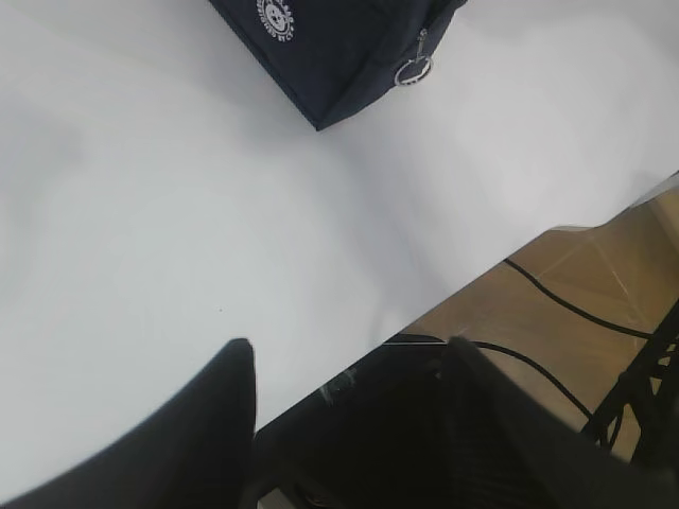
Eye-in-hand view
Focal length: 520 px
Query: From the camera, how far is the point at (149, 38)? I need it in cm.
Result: Roughly 40.8 cm from the viewpoint.
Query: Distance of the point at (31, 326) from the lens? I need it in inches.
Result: Roughly 13.6 in.
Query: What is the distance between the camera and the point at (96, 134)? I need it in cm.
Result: Around 38.3 cm.
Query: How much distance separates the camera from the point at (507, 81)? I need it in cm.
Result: About 47.6 cm.
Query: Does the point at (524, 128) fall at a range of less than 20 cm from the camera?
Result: No.
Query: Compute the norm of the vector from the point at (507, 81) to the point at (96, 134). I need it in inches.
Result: The distance is about 13.7 in.
